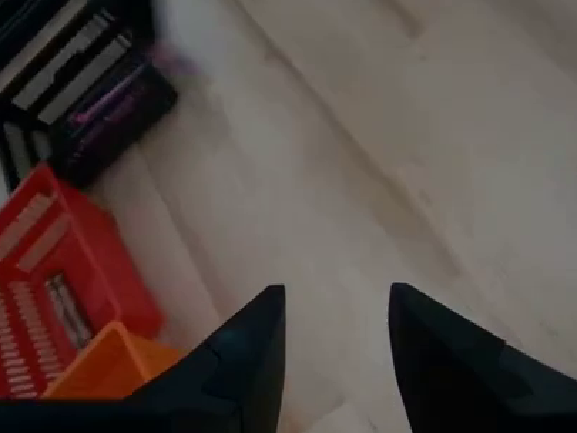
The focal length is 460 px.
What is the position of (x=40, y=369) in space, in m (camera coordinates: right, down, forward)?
(-0.178, 0.110, 0.332)

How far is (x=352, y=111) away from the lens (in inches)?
12.03

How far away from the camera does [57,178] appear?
34.2 centimetres

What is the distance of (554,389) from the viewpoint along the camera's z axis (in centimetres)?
6.0

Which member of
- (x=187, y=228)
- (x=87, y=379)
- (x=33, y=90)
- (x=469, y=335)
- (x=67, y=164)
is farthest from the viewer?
(x=33, y=90)

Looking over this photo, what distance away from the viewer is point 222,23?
1.263ft

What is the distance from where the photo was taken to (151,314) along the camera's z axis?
0.312m

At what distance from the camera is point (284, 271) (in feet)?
0.967

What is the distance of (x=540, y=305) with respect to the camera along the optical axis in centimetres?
22.7

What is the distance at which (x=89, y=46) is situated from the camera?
400 mm

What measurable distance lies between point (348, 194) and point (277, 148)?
0.066 metres

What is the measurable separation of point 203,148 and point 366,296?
171 millimetres

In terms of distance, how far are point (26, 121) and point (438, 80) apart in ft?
1.160

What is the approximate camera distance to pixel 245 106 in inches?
13.71

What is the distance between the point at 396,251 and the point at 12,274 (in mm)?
309

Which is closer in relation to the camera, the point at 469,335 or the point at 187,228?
the point at 469,335

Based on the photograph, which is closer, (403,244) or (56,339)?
(403,244)

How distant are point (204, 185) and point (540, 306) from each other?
23.0 centimetres

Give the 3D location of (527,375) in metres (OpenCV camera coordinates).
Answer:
(0.033, 0.022, 0.064)

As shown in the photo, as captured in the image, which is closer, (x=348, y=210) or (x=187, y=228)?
(x=348, y=210)

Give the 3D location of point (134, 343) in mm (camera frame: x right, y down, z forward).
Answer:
(-86, 72, 261)

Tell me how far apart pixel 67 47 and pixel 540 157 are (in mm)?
380

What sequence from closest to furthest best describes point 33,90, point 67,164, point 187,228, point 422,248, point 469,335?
1. point 469,335
2. point 422,248
3. point 187,228
4. point 67,164
5. point 33,90
